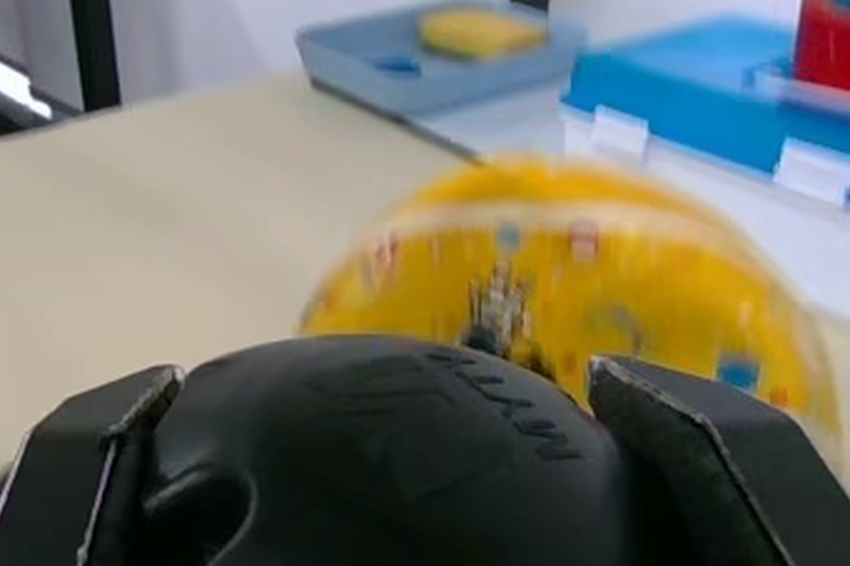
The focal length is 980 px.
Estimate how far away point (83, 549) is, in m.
0.07
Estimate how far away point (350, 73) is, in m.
0.77
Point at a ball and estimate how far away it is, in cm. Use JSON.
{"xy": [594, 280], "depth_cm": 26.5}
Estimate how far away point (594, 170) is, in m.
0.28
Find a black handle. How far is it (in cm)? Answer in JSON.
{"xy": [392, 529], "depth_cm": 6.7}
